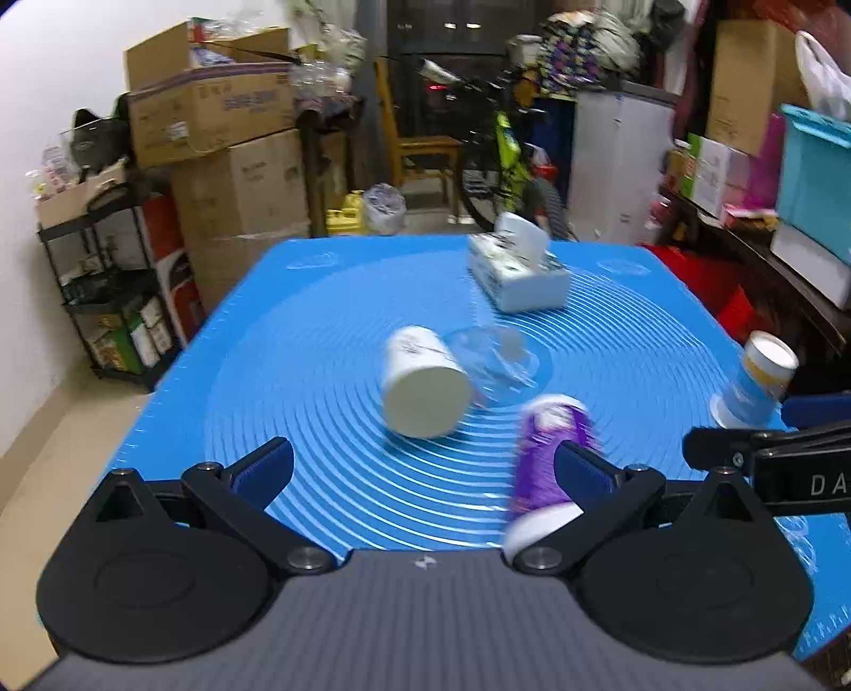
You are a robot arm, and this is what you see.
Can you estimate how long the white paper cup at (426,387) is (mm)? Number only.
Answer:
91
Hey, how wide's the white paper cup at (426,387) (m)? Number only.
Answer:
0.062
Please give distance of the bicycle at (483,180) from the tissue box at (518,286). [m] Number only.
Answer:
0.986
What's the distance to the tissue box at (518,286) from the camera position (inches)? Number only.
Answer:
17.1
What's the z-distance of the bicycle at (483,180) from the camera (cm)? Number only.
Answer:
127.4
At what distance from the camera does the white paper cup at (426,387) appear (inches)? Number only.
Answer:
11.1
